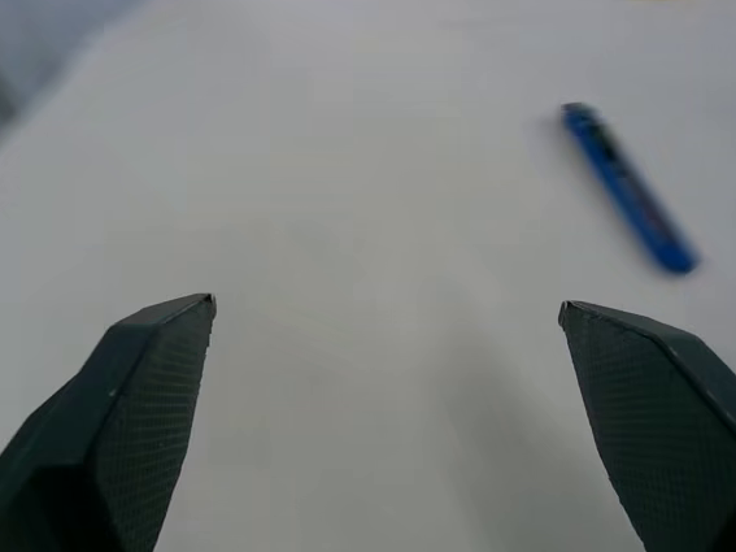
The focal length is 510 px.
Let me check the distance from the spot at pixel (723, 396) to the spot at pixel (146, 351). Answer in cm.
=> 7.4 centimetres
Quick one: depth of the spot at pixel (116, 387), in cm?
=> 6.2 centimetres
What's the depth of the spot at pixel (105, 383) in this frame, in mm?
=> 62 millimetres
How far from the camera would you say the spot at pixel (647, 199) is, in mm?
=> 212 millimetres
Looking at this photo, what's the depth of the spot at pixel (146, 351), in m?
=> 0.069 metres
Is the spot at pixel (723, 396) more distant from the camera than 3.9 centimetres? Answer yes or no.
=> Yes
